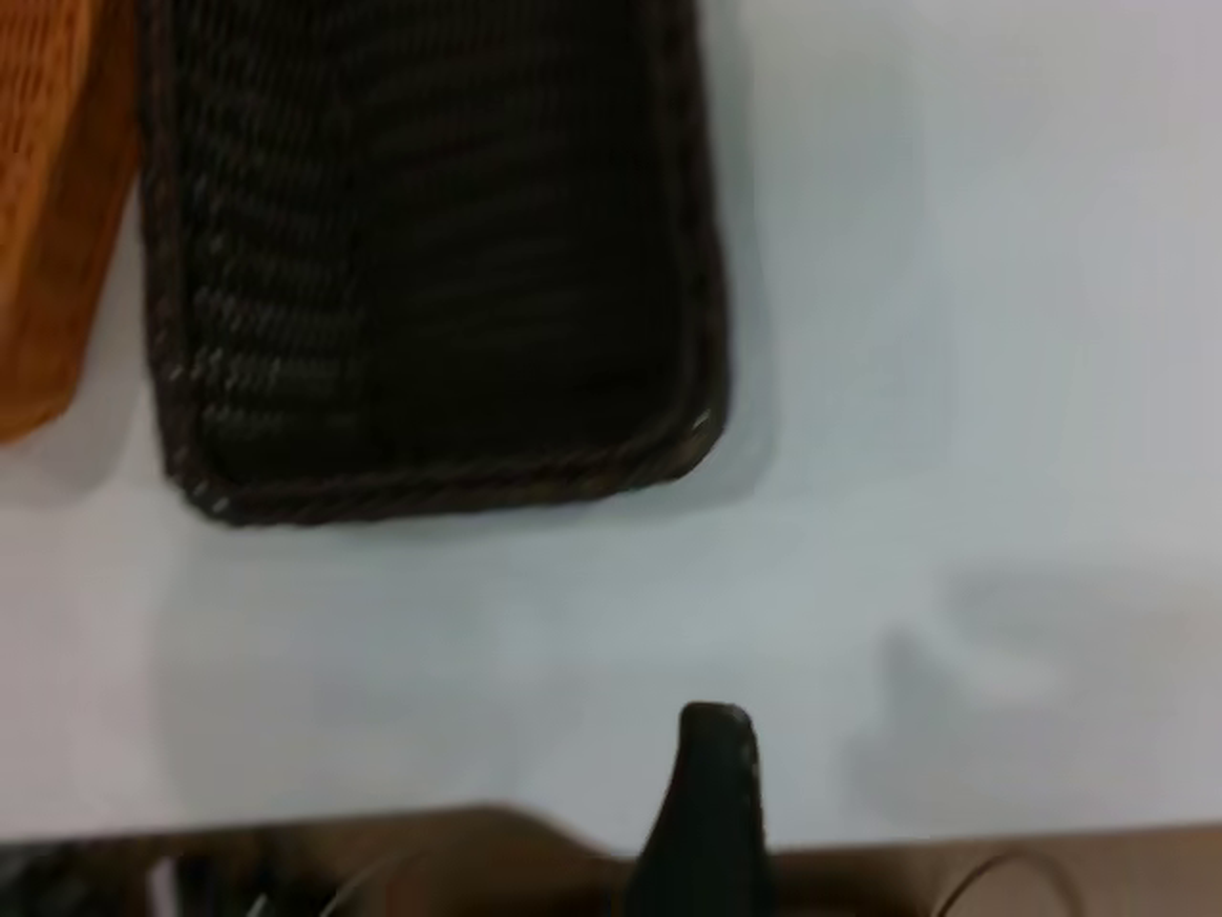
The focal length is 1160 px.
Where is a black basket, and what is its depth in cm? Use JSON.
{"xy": [422, 268], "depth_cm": 49.0}
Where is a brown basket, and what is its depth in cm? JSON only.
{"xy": [48, 213], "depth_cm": 47.0}
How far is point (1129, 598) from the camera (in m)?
0.417
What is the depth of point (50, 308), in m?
0.488
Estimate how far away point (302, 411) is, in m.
0.461
